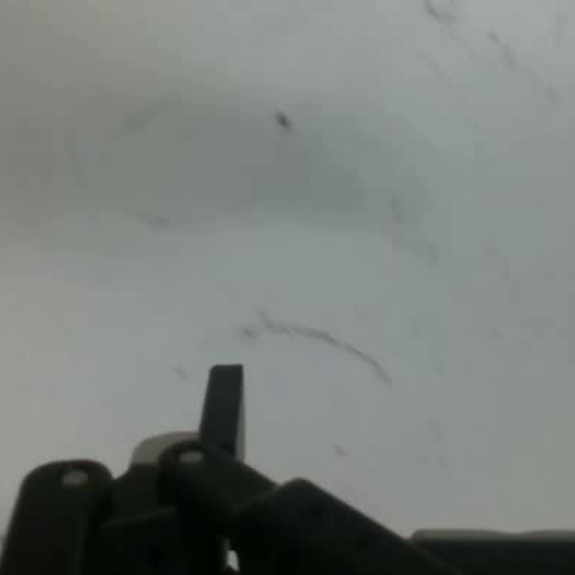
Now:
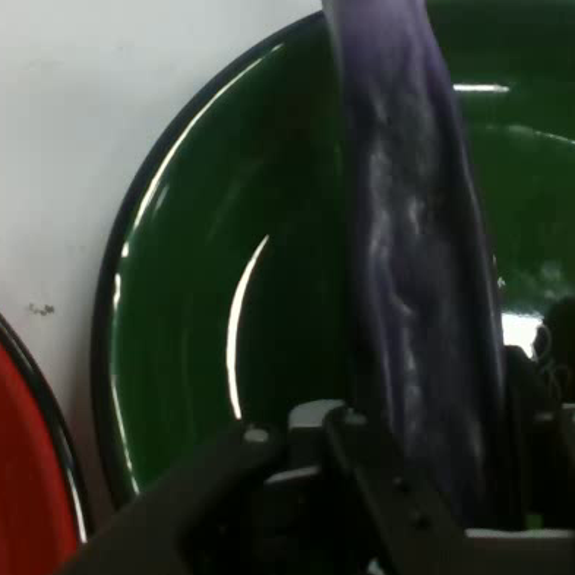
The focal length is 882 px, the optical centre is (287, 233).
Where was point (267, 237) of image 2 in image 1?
out of view
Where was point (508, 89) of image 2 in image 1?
out of view
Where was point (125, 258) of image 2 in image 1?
out of view
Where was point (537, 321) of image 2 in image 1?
out of view
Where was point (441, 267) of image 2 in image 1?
out of view
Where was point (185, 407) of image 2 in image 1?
out of view
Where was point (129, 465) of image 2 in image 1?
out of view
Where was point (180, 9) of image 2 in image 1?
out of view
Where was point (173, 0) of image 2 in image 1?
out of view
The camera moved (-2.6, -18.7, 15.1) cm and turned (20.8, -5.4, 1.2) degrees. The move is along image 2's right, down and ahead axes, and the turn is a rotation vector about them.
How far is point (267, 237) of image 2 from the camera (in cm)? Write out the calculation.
Match in image 1: out of view, so can't triangulate
Estimated depth ≈ 25.6 cm
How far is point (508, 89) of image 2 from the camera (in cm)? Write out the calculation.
Match in image 1: out of view, so can't triangulate
Estimated depth ≈ 27.5 cm
